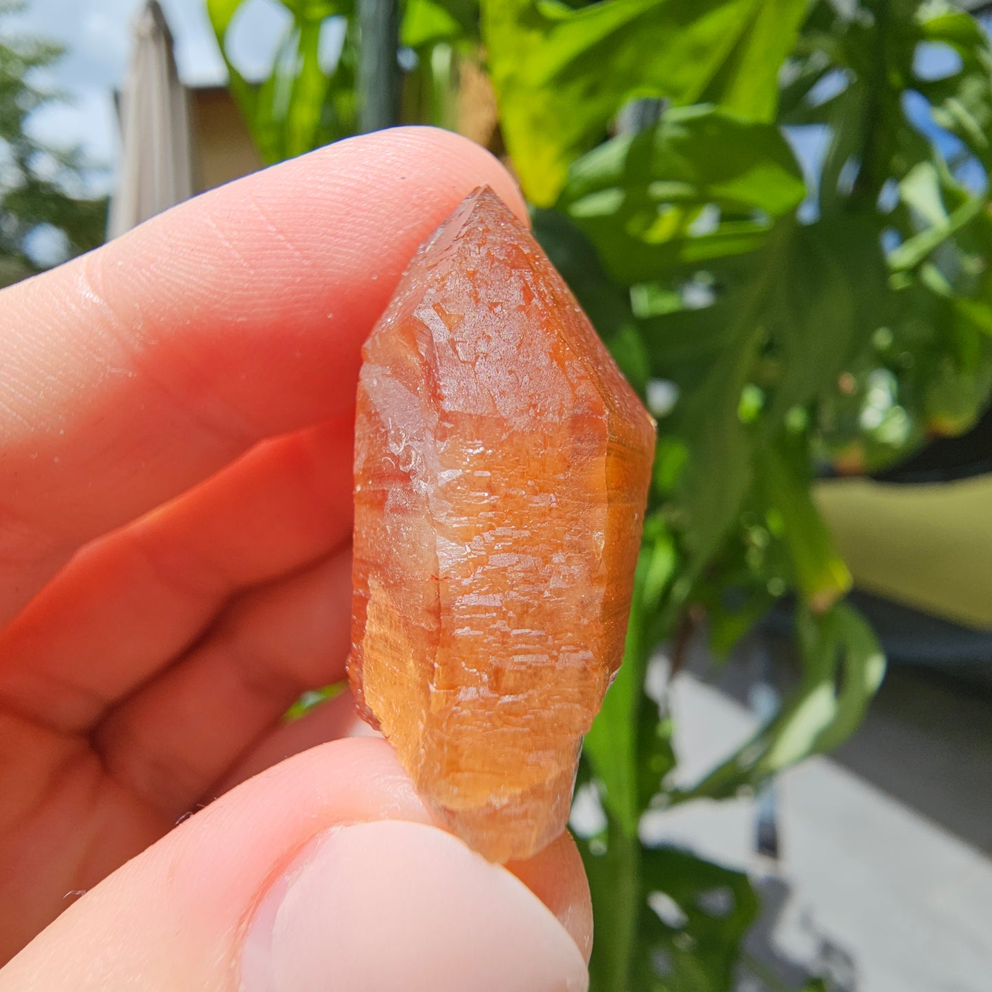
What's the camera depth reading for the orange quartz crystal located at x=492, y=531? Tell me briefly.
Somewhere near 5.5 centimeters.
camera to the spot at pixel x=382, y=276 distance pls
Tell me briefly.
About 7.3 centimeters from the camera.
Find the distance between the spot at pixel x=304, y=799 and the camera. Tell me briefly.
Around 5.6 centimeters.
